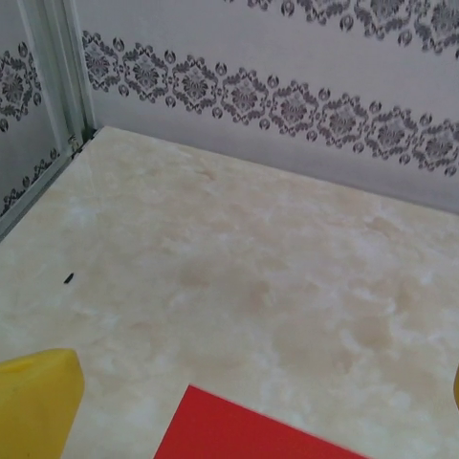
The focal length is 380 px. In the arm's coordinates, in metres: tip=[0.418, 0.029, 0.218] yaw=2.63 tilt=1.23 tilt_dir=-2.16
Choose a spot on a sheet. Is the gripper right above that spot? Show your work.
Sheet: pixel (234, 435)
Going straight down, the gripper lands: below the image
Offset right in the image ~ 0.022 m
Offset up in the image ~ 0.041 m
Image right, in the arm's axes = (cos(yaw), sin(yaw)) = (cos(2.63), sin(2.63)) = (-0.872, 0.490)
Image up, in the arm's axes = (-sin(yaw), cos(yaw)) = (-0.490, -0.872)
Move = offset right * image right + offset up * image up = 0.022 * (-0.872, 0.490) + 0.041 * (-0.490, -0.872) = (-0.039, -0.025) m
Goal = tip + move = (0.418, 0.029) + (-0.039, -0.025) = (0.379, 0.004) m
Distance to move = sqrt((-0.039)**2 + (-0.025)**2) = 0.046 m
Lined up (within 0.02 m)? 0.046 >= 0.02, so no
